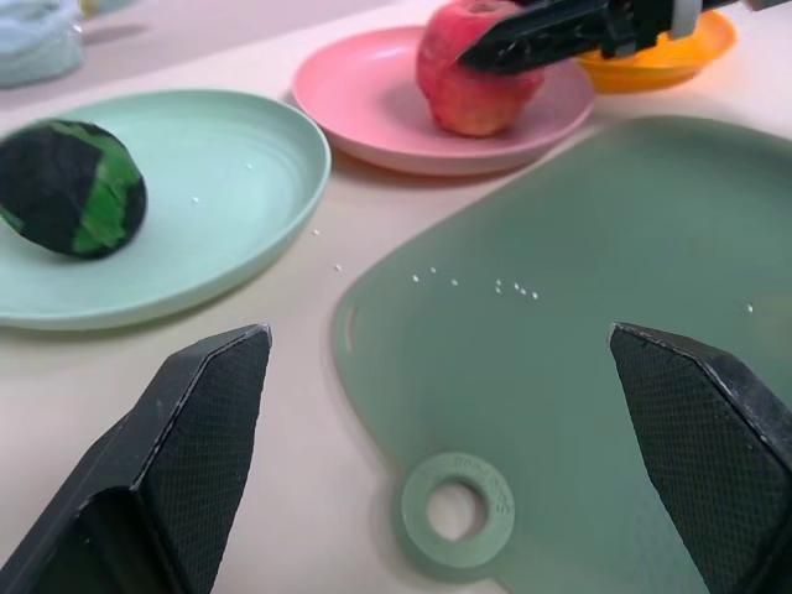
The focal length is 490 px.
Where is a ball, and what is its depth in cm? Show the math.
Position in the image: (72, 186)
Endpoints: (73, 121), (73, 256)
Size in the image = 256 − 121 = 135 px
Actual size ≈ 6.0 cm
Depth = focal length × actual size / size in the image = 490 × 6.0 / 135 = 21.8 cm
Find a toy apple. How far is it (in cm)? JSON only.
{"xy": [472, 104], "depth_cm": 28.6}
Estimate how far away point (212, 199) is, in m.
0.261
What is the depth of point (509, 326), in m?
0.202
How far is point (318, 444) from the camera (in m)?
0.167
